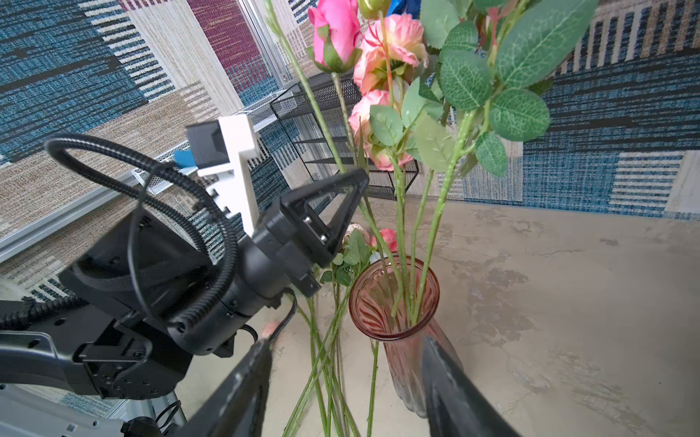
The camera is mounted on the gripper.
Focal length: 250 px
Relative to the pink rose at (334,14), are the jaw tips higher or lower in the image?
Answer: lower
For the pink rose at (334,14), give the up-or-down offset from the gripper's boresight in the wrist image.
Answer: up 13.9cm
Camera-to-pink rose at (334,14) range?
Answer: 22.0cm
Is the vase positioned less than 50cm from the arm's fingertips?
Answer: yes
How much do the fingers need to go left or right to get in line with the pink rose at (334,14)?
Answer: left 0.7cm
